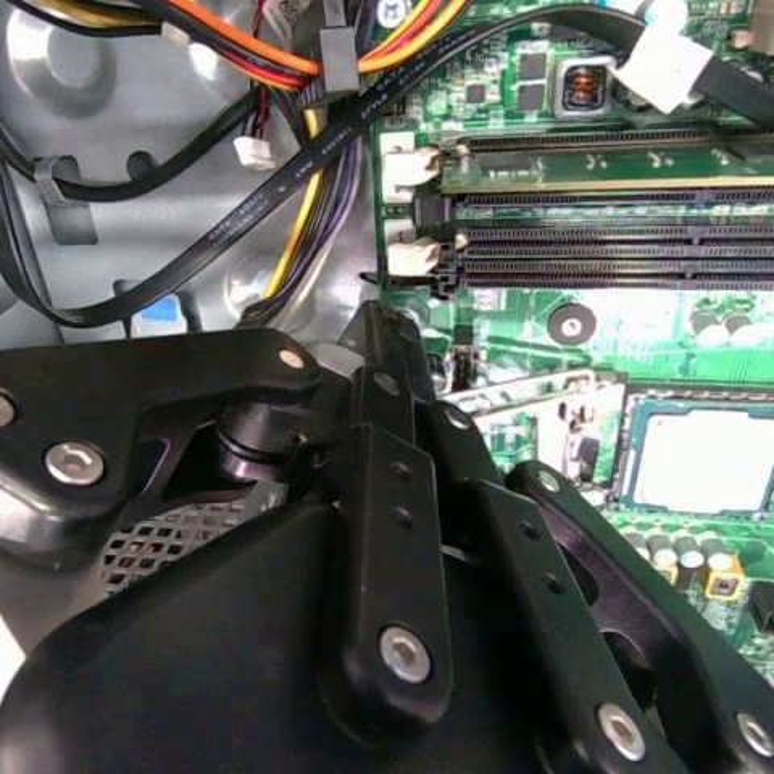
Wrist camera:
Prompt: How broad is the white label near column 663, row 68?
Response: I'd put it at 13 millimeters.

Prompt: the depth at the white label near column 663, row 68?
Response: Its depth is about 118 millimeters.

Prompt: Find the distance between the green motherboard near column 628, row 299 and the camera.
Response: About 158 millimeters from the camera.

